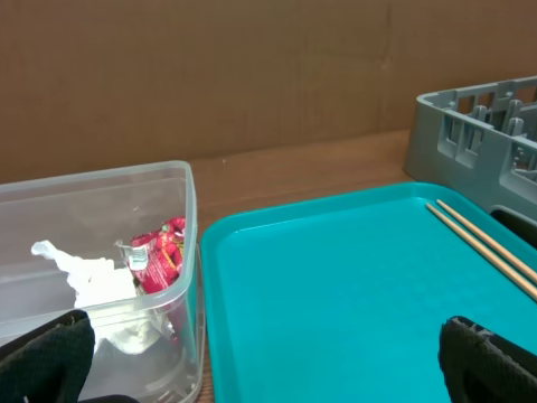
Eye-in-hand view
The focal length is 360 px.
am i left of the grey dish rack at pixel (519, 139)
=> Yes.
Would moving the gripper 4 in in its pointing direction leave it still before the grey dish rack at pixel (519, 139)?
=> Yes.
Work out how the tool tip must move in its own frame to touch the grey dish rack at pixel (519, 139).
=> 9.3 in to the right, 0.9 in down, 10.3 in forward.
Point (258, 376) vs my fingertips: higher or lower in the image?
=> Lower.
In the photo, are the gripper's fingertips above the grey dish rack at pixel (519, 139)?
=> No.
